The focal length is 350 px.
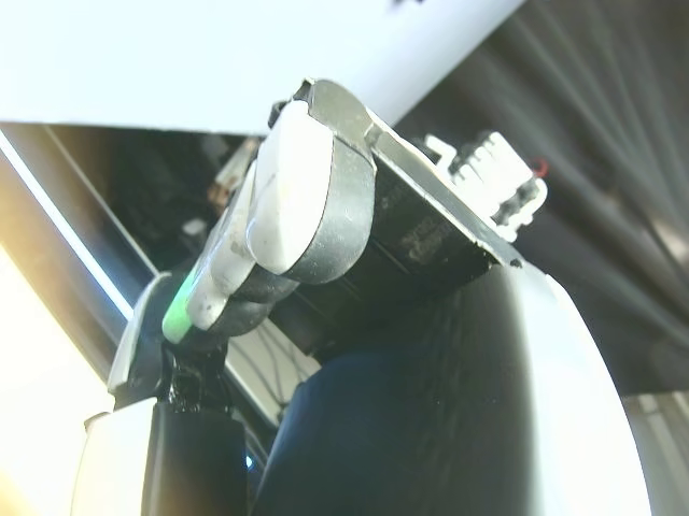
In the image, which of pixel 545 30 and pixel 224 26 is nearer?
pixel 224 26

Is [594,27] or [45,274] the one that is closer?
[45,274]

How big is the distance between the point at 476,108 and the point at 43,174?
2.022 feet

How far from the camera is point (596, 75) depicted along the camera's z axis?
0.546 meters

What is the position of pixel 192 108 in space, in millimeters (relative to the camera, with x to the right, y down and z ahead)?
(-142, -135, 286)

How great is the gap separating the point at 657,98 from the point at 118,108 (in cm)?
69.9

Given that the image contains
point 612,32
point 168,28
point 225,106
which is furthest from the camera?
point 612,32

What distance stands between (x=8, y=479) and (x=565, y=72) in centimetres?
80.9

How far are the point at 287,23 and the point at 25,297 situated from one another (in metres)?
0.329

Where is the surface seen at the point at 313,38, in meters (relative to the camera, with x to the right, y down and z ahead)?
(-0.046, -0.200, 0.298)

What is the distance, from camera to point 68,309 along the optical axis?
1.105ft

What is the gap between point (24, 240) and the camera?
336 millimetres

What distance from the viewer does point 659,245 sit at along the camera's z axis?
2.001 feet

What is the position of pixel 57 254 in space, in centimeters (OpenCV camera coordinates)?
(-31.5, -2.1, 35.5)

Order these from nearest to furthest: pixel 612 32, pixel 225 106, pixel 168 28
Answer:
pixel 168 28
pixel 225 106
pixel 612 32

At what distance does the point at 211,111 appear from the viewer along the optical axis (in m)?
0.302

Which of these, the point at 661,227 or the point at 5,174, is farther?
the point at 661,227

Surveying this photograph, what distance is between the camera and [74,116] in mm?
224

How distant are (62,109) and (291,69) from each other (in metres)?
0.177

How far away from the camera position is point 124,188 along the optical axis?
44.0 centimetres

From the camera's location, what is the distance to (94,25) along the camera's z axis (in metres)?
0.183

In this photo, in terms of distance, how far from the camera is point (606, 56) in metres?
0.534

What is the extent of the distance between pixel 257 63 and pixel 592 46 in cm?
52.9
